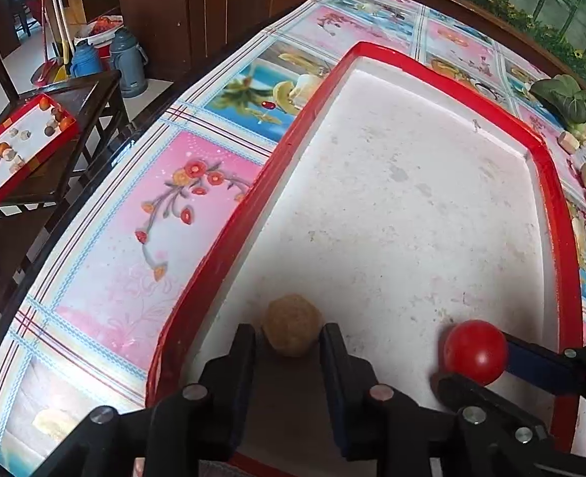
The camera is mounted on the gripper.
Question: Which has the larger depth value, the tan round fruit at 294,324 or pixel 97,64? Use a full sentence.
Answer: Between the tan round fruit at 294,324 and pixel 97,64, the one lying at greater depth is pixel 97,64.

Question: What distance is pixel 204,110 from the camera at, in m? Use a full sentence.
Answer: In this image, the depth of pixel 204,110 is roughly 0.179 m.

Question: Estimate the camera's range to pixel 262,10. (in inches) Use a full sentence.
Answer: The distance from the camera to pixel 262,10 is 42.5 in.

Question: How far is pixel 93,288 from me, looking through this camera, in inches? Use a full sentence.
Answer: The depth of pixel 93,288 is 4.7 in.

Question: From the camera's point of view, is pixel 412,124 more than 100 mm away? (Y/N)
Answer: Y

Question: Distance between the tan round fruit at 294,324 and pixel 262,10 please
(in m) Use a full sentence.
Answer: The 3D distance between the tan round fruit at 294,324 and pixel 262,10 comes to 1.411 m.

